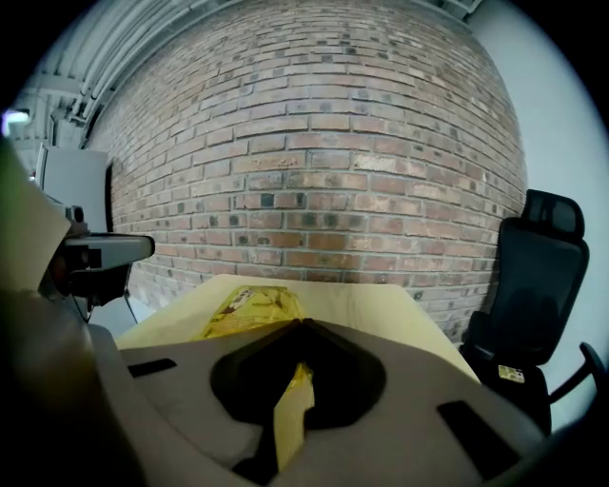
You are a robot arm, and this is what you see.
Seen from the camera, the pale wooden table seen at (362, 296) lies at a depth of 346 mm.
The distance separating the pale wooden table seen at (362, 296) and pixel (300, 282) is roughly 182 mm.
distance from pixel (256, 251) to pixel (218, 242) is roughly 153 mm
